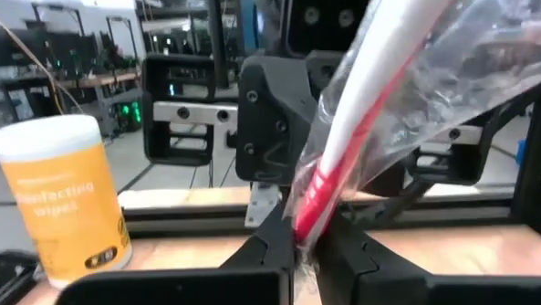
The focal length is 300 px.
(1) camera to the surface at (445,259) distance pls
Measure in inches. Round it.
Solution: 15
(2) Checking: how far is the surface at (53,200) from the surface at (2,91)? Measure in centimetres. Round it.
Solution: 453
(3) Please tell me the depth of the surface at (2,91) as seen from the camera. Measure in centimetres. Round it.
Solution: 363
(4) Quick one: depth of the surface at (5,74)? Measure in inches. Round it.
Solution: 140
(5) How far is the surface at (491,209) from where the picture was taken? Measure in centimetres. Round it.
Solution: 46
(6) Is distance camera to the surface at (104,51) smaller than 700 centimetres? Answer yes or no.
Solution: yes
